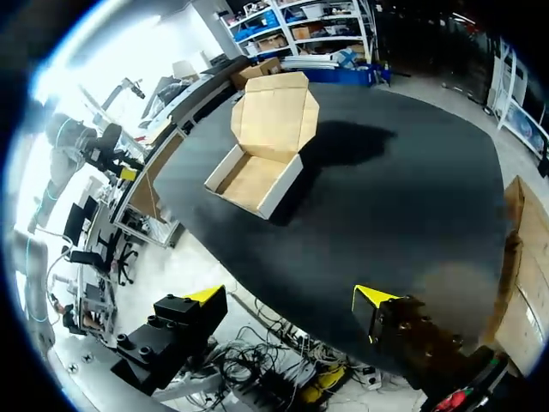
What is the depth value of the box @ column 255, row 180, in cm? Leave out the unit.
41.4
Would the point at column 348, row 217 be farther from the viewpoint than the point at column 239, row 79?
no
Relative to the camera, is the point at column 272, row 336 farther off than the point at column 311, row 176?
yes
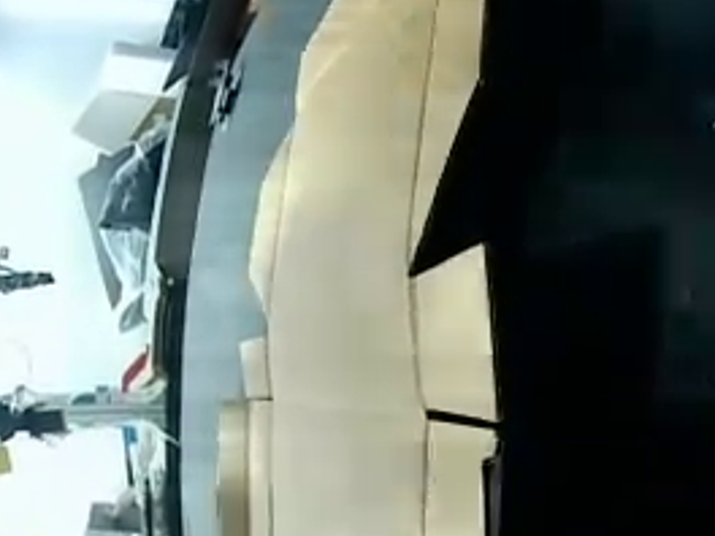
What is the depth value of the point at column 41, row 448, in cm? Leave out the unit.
278.3
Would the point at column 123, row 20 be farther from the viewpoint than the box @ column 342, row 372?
yes
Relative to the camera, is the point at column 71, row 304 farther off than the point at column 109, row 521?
yes
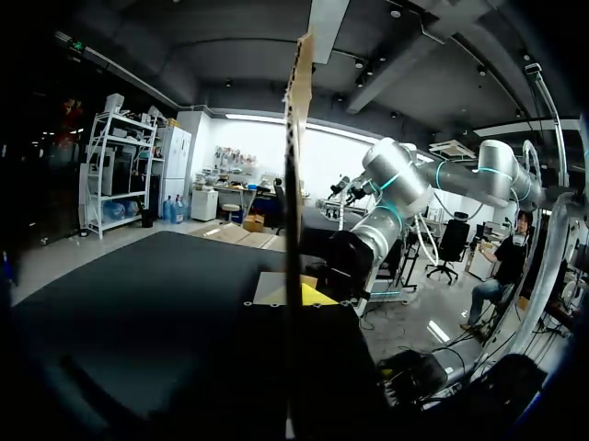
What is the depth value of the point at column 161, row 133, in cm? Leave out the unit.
303.4
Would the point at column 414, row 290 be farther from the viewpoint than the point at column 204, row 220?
no
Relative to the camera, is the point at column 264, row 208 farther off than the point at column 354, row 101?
yes
